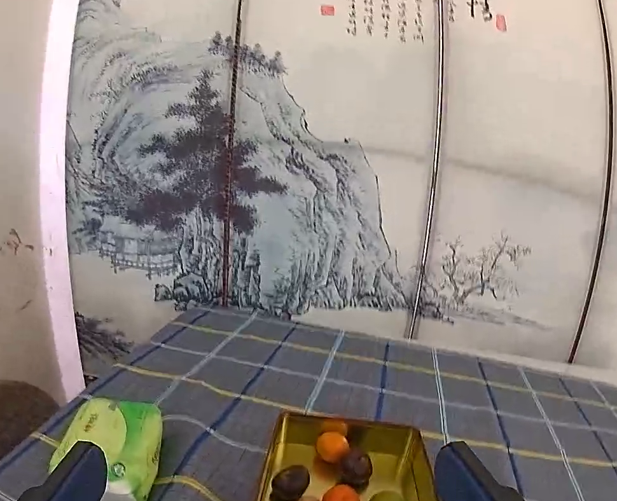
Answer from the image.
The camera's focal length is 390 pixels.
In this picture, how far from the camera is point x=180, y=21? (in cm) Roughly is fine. 86 cm
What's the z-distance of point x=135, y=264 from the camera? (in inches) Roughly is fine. 39 in
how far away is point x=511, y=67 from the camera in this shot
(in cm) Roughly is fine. 84 cm
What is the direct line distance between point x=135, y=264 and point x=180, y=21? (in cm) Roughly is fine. 67 cm
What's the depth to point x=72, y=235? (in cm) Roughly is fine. 98 cm
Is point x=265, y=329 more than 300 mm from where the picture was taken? yep
